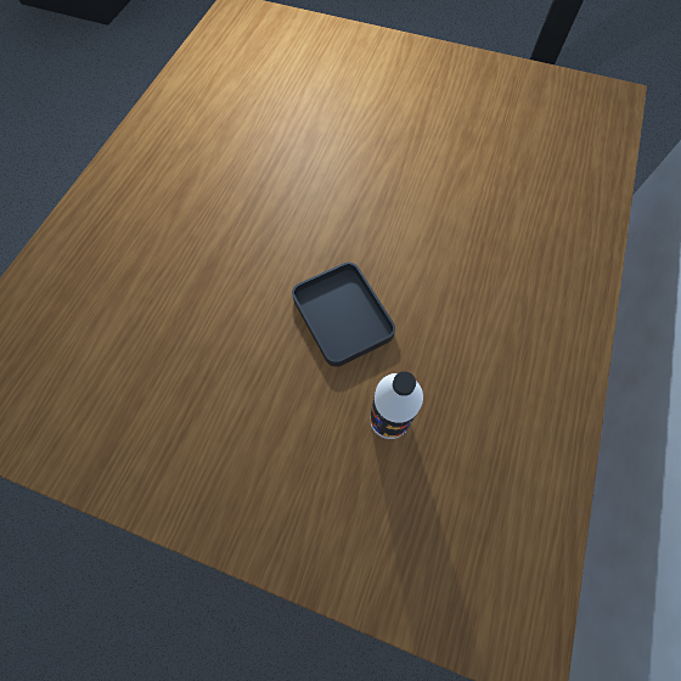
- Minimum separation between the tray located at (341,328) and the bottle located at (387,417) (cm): 9.2
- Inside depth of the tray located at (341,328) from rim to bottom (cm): 2.0
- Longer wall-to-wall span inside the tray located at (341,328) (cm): 17.1
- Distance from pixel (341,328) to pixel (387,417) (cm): 24.8
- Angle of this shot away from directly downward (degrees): 23
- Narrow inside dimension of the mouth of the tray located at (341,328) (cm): 13.2
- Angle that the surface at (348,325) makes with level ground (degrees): 0
